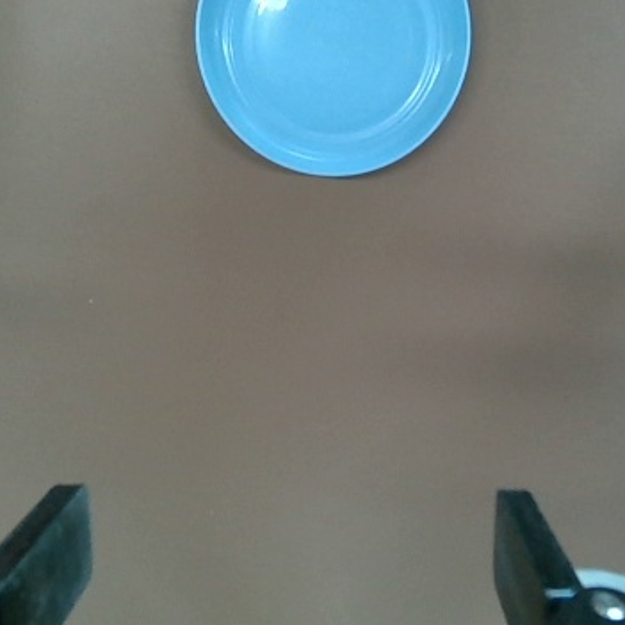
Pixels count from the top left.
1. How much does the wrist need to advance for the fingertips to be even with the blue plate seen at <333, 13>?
37.4 centimeters
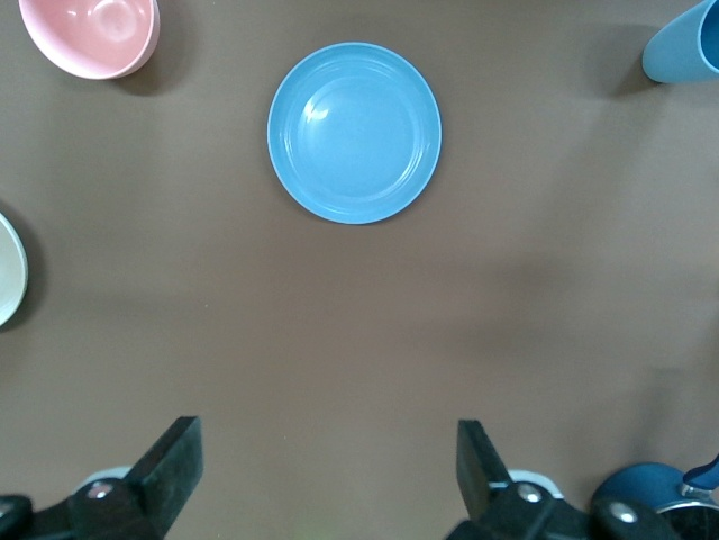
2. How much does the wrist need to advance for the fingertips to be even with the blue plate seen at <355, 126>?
37.3 centimeters
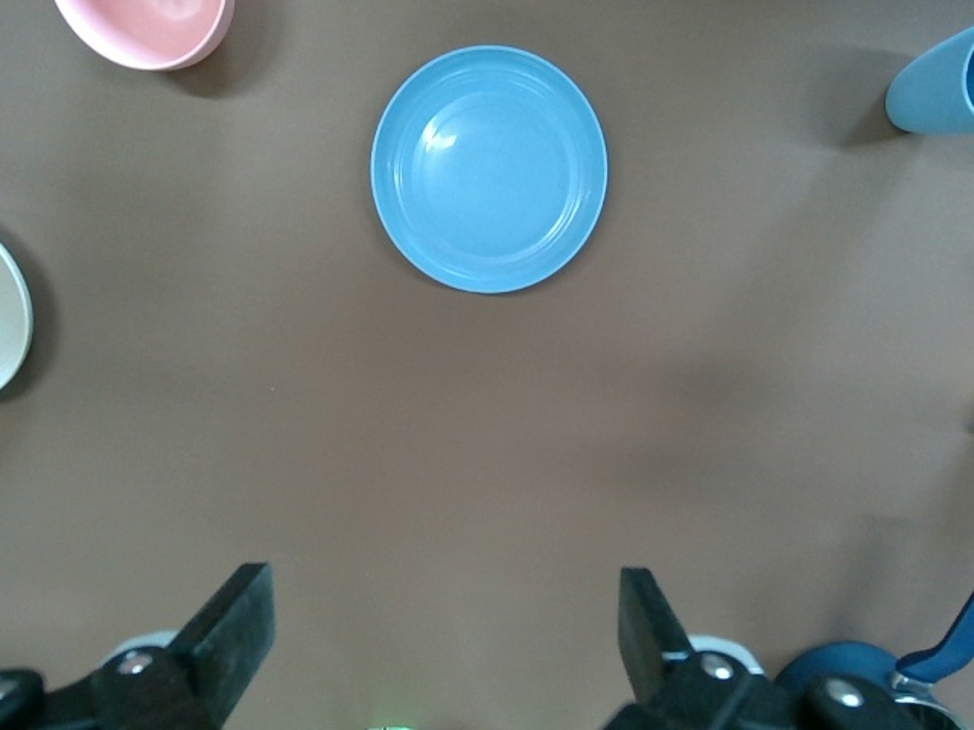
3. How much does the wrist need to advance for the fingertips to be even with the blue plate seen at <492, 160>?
37.2 centimeters
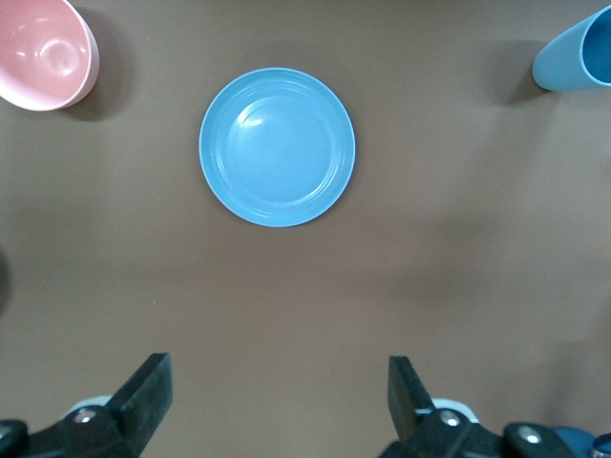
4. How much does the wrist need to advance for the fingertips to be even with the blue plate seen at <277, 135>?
34.2 centimeters
